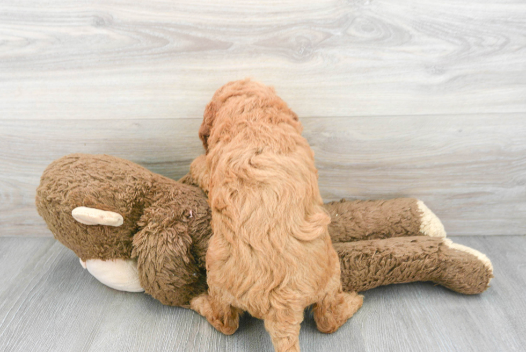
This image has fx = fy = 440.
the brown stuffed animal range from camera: 58.1 cm.
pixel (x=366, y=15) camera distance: 61.6 cm.
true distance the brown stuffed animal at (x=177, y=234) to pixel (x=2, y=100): 35.9 cm.
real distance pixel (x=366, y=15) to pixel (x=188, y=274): 43.5 cm.
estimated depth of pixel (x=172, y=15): 61.6 cm.
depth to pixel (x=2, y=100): 67.4 cm.
